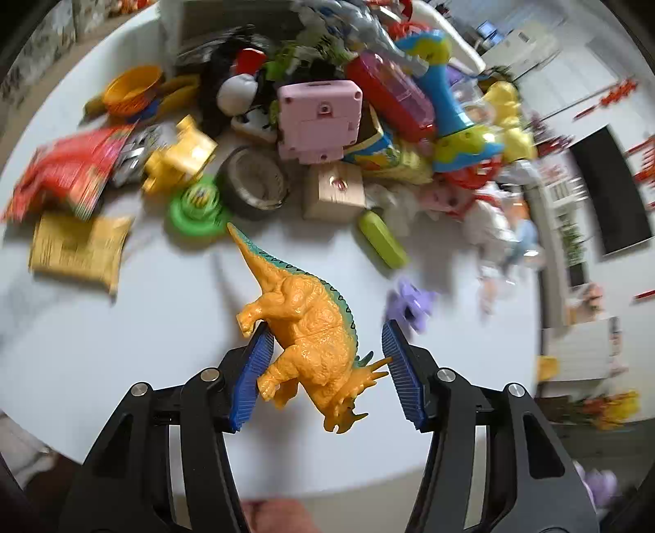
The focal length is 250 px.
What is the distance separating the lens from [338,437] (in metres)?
0.128

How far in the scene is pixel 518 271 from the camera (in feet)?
0.863

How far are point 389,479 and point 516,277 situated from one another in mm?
270

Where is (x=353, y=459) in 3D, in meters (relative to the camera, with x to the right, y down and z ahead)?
(0.014, 0.125, 0.128)

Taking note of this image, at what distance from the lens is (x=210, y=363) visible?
0.366ft

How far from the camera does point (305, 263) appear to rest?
154mm

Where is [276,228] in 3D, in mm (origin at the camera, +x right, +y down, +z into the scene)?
(-34, -24, 151)

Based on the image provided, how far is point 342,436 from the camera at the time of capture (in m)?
0.129

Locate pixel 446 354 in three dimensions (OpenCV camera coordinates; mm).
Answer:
(93, 71, 179)

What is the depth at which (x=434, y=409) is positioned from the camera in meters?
0.061

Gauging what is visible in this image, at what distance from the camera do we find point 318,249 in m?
0.160

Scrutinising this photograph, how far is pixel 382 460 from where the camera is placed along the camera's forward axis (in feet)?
0.445

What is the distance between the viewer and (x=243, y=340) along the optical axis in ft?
0.408
